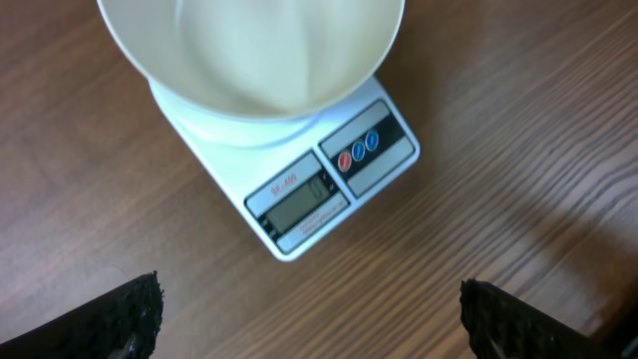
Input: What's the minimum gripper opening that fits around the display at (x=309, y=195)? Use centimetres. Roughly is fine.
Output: 2
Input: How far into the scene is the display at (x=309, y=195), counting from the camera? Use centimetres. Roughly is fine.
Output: 26
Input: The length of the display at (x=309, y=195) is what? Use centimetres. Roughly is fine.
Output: 5
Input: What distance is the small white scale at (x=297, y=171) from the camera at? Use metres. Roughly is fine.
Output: 0.25
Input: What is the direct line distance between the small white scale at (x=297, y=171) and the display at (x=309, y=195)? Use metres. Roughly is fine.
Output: 0.02
